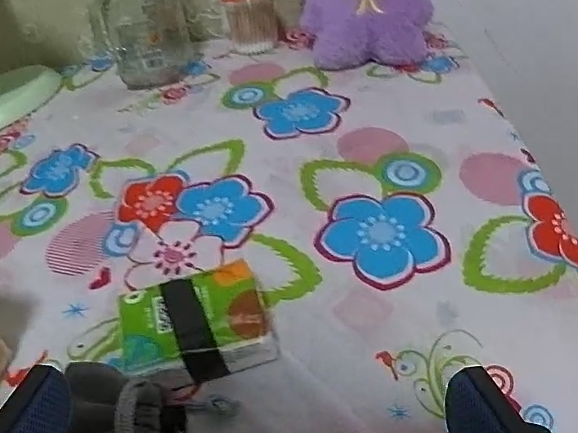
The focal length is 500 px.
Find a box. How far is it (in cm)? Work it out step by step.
Position in the image: (226, 332)
Opposite edges: (122, 351), (264, 308)
Size in the image = sqrt((264 - 122)^2 + (351 - 308)^2) = 148 px
Real size ≈ 7.1 cm
Distance from the camera = focal length * real size / size in the image = 500 * 7.1 / 148 = 24.0 cm
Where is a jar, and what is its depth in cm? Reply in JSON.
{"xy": [145, 26], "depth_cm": 48.1}
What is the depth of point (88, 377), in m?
0.204
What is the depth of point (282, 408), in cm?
22.0
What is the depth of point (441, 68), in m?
0.464
